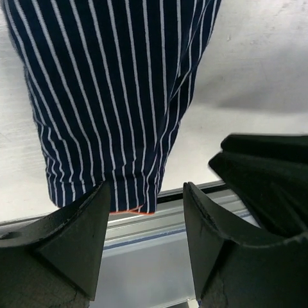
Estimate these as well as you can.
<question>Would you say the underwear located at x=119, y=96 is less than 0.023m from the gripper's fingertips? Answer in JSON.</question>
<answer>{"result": false}</answer>
